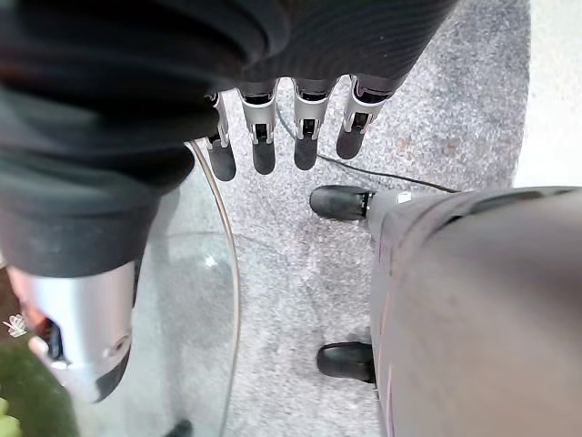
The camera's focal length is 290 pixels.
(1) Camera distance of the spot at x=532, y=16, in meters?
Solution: 0.549 m
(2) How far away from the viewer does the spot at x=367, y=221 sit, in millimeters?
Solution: 584 mm
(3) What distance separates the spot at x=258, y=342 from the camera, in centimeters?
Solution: 65.7 cm
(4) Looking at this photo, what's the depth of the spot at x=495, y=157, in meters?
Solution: 0.573 m
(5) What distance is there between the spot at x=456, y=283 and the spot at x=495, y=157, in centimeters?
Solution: 57.9 cm
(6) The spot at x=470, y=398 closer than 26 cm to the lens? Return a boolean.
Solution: True
